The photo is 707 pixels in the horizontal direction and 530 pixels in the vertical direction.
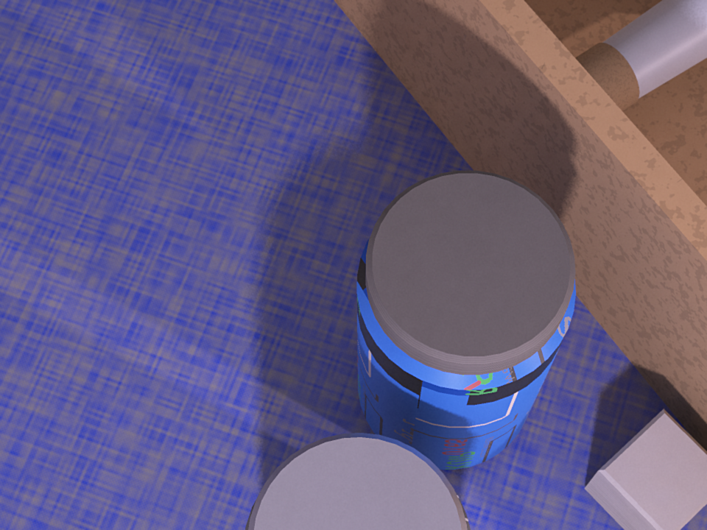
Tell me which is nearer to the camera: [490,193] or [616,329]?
[490,193]

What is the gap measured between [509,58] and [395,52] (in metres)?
0.112

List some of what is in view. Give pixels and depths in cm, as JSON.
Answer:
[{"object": "jar", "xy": [461, 313], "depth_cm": 39.9}]

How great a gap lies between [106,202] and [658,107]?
9.97 inches

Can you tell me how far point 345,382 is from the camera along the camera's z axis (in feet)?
1.762

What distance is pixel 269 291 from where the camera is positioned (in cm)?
55.3

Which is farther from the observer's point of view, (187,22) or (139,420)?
(187,22)

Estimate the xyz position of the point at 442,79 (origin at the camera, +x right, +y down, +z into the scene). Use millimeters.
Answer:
(38, -79, 542)

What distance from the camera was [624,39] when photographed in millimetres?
536

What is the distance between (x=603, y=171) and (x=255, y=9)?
0.720ft

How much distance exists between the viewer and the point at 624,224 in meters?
0.467

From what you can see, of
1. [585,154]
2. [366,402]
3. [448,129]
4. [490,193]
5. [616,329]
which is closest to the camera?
[490,193]

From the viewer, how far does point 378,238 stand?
0.409 m

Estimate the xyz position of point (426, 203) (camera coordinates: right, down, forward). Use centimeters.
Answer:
(2.3, -2.0, 41.3)

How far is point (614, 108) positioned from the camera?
1.473 ft

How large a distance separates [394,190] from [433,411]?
155mm

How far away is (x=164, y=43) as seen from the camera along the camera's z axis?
599mm

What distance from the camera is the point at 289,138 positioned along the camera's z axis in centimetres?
58.0
